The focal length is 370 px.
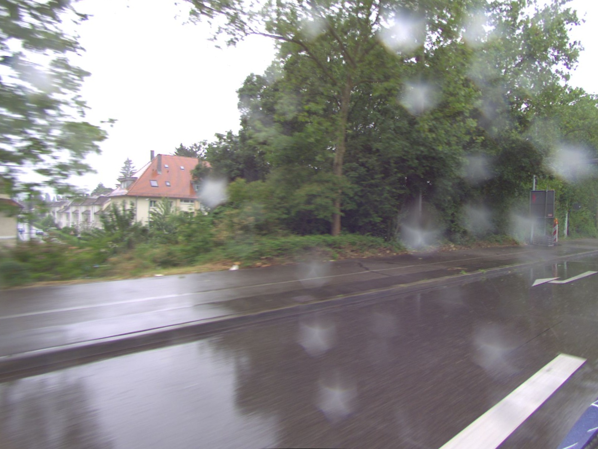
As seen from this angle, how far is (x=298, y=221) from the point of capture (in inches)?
530

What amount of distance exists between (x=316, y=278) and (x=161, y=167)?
52.1 m

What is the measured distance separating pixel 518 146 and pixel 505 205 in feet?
25.0

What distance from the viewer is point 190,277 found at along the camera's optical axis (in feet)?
26.7

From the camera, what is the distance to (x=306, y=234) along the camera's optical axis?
41.5 feet

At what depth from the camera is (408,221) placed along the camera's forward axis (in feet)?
54.7

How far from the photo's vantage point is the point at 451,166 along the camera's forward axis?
13189 mm

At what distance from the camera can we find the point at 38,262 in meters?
7.94

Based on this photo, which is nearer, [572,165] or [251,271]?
[251,271]

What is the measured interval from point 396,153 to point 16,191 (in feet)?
35.2

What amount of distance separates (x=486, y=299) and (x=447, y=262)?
10.2 meters

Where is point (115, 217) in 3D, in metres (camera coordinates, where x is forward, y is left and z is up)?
(25.80, 12.64, 0.48)

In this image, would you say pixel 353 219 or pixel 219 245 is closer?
pixel 219 245

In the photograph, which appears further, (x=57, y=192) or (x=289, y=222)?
(x=289, y=222)

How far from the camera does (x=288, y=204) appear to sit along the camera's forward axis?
1219 cm

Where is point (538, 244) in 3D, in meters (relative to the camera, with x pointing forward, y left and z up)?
(21.52, -14.01, -1.10)

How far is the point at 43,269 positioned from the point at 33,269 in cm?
19

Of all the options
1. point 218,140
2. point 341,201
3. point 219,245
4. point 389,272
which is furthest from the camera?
point 218,140

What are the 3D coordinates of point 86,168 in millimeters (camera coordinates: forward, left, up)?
(8533, 4846, 1218)

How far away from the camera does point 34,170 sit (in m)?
7.59

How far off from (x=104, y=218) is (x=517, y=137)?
24.4 m

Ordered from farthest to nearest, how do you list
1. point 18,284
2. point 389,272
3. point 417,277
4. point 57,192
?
point 389,272
point 417,277
point 57,192
point 18,284

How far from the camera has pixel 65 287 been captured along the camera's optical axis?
6.79m
